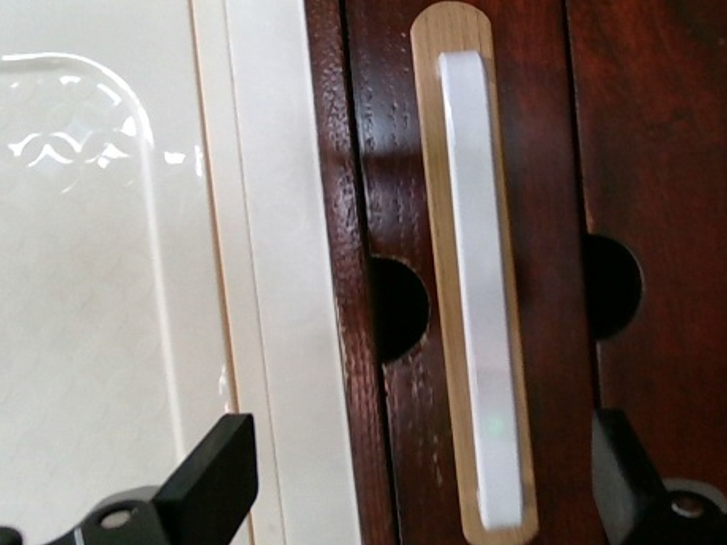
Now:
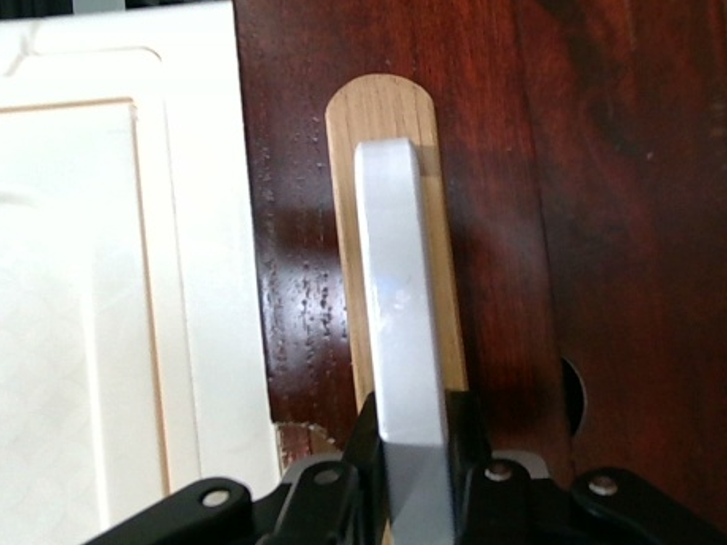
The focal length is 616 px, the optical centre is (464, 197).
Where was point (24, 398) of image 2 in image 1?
[89, 265]
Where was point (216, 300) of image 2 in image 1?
[275, 175]
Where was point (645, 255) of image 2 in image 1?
[711, 145]
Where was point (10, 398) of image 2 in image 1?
[75, 265]
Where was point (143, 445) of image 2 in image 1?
[205, 316]
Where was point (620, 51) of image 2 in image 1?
out of view
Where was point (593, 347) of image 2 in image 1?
[652, 235]
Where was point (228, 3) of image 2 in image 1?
out of view
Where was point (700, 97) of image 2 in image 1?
out of view
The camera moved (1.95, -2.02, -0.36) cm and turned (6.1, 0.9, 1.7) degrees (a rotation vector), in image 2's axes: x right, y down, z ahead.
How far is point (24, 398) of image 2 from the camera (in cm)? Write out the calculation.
Match in image 1: (89, 265)
Lens distortion: small
Corrected for the turn = (89, 265) rotated by (-6.1, -0.9, -1.7) degrees = (72, 345)
Disparity in y = 345 - 398 = -53 px
Pixels from centre = 345 - 197 = 148 px
Depth = (focal length * move down - pixels from centre * move ahead) / disparity = (616 * (-2.02) - 148 * (-0.36)) / (-53) = (-1244.32 - (-53.28)) / (-53) = -1191.04 / (-53) = 22.5 cm
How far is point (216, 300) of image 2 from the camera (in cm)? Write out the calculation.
Match in image 1: (275, 175)
Lens distortion: small
Corrected for the turn = (275, 175) rotated by (-6.1, -0.9, -1.7) degrees = (264, 247)
Disparity in y = 247 - 300 = -53 px
Pixels from centre = 247 - 197 = 50 px
Depth = (focal length * move down - pixels from centre * move ahead) / disparity = (616 * (-2.02) - 50 * (-0.36)) / (-53) = (-1244.32 - (-18)) / (-53) = -1226.32 / (-53) = 23.1 cm
